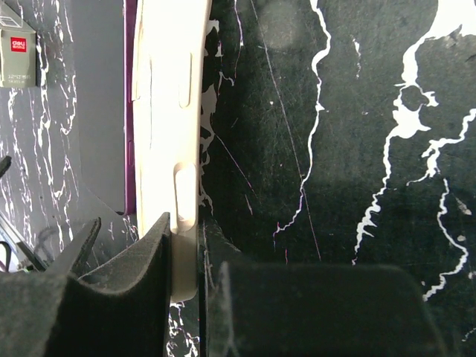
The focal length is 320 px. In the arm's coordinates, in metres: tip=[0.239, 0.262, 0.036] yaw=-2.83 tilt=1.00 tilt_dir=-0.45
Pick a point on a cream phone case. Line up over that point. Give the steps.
Cream phone case: pixel (170, 35)
Where the gripper would land: (220, 208)
Error right in the image ≈ -0.007 m
Error up in the image ≈ 0.080 m
Image right, in the arm's axes = (cos(yaw), sin(yaw)) = (cos(-2.83), sin(-2.83)) = (-0.952, -0.307)
Image up, in the arm's axes = (-sin(yaw), cos(yaw)) = (0.307, -0.952)
Move = error right * image right + error up * image up = -0.007 * (-0.952, -0.307) + 0.080 * (0.307, -0.952) = (0.031, -0.074) m
New position = tip + move = (0.239, 0.262) + (0.031, -0.074) = (0.270, 0.188) m
Distance to move = sqrt(0.031^2 + (-0.074)^2) = 0.080 m
Already lined up (within 0.02 m)? 0.080 >= 0.02, so no
